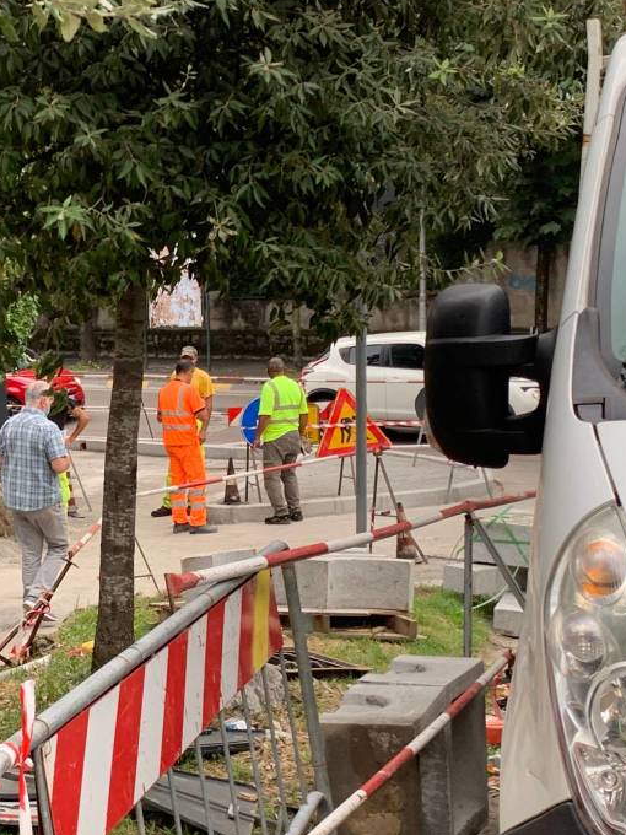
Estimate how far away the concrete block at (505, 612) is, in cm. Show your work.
Endpoints: (510, 592), (505, 636)
Physical size: about 28.9 cm
Apparent size = sqrt((510 - 505)^2 + (636 - 592)^2) = 44 px
Focal length: about 1450 px
Distance from the camera = focal length * physical size / apparent size = 1450 * 28.9 / 44 = 952.4 cm
